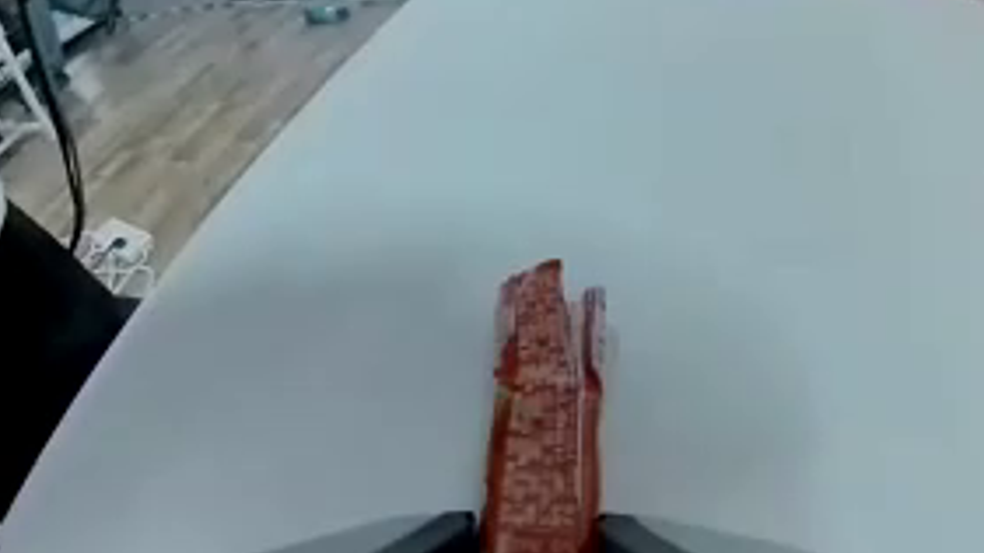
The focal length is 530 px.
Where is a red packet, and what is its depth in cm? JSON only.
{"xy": [541, 460], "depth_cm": 11.0}
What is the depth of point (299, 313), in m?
0.16
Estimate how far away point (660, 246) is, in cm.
17.9
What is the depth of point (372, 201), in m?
0.20
